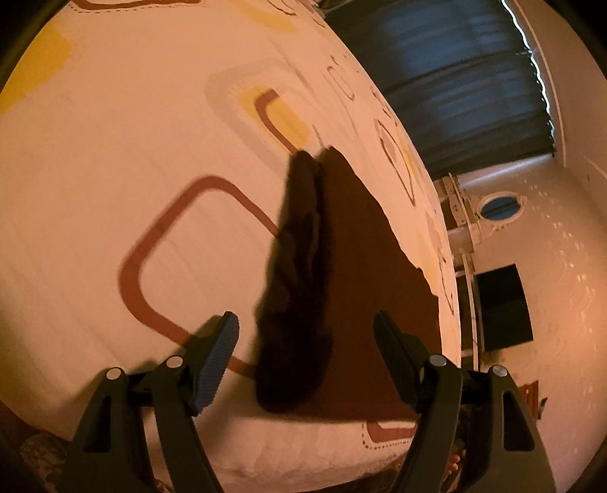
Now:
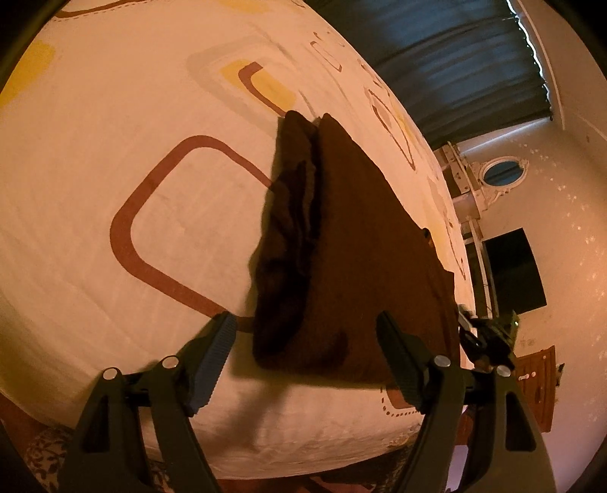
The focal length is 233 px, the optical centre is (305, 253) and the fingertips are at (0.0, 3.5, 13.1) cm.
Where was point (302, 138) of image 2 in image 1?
[310, 182]
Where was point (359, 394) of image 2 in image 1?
[342, 429]
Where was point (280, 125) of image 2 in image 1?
[290, 165]
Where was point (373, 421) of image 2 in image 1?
[352, 453]
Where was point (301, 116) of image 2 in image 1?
[311, 157]
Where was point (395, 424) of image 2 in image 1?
[372, 456]
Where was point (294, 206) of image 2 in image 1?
[300, 260]
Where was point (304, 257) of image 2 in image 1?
[306, 308]
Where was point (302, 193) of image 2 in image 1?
[307, 247]
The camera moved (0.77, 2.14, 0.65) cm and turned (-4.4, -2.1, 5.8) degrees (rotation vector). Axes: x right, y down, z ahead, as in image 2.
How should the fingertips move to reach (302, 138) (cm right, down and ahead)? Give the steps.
Match in image 1: (310, 182)
Lens distortion: too large to triangulate
Estimated depth ≈ 18.3 cm
Right of the camera ≈ -0.2 cm
Down from the camera ≈ -9.9 cm
Offset = (right, down, depth) - fingertips = (-0.2, -9.9, 18.3) - (0.0, 3.5, 13.1) = (-0.2, -13.4, 5.2) cm
Between the fingers? no
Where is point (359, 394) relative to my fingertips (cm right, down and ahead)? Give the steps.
Match in image 1: (342, 429)
Lens distortion: too large to triangulate
Estimated depth ≈ 15.2 cm
Right of the camera ≈ 4.2 cm
Down from the camera ≈ 10.8 cm
Offset = (right, down, depth) - fingertips = (4.2, 10.8, 15.2) - (0.0, 3.5, 13.1) = (4.2, 7.3, 2.1) cm
Between the fingers? no
